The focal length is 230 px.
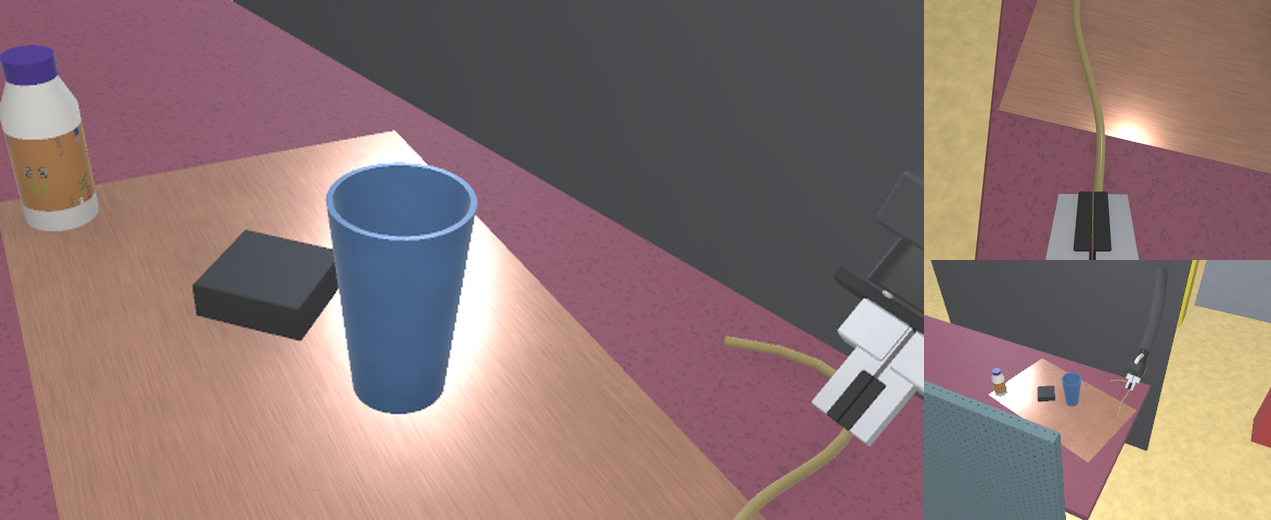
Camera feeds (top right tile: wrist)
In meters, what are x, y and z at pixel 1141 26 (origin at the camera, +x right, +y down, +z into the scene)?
(0.034, -0.079, 0.172)

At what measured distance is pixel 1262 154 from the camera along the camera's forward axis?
155mm

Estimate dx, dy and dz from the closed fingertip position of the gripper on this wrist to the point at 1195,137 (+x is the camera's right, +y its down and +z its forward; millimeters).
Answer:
(69, -29, 53)

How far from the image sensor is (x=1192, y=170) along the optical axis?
14.8cm

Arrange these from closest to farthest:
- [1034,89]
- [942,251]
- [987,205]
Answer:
[987,205], [1034,89], [942,251]

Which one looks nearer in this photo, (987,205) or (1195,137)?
(987,205)

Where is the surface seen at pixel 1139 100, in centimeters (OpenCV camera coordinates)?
(2.9, -2.0, 15.6)

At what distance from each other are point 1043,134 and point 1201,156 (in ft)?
0.342

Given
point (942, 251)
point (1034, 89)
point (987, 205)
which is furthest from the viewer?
point (942, 251)

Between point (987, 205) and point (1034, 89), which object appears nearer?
point (987, 205)

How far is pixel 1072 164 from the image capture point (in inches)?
5.53

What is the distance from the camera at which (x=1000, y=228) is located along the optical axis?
4.99 inches

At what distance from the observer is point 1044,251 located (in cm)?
12.6

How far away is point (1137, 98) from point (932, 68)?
113.4 cm

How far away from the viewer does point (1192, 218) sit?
140 mm

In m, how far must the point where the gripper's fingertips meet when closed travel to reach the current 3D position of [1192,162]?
0.082

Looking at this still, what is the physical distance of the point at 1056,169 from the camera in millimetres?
139

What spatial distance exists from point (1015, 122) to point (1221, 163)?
13.9 cm

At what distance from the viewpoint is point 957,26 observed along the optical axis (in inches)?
41.01

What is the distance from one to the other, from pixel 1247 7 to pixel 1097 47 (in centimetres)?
13.5

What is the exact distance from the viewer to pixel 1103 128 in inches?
5.60

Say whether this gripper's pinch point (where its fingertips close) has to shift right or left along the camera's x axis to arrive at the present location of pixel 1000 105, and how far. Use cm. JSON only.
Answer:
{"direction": "left", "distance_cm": 6.0}

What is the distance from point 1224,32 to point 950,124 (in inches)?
40.40

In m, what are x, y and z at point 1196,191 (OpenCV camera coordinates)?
(0.063, 0.040, 0.144)

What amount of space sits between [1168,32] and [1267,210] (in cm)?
14.2

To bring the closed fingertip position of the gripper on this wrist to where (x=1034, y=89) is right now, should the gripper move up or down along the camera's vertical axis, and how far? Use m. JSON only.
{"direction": "up", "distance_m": 0.061}
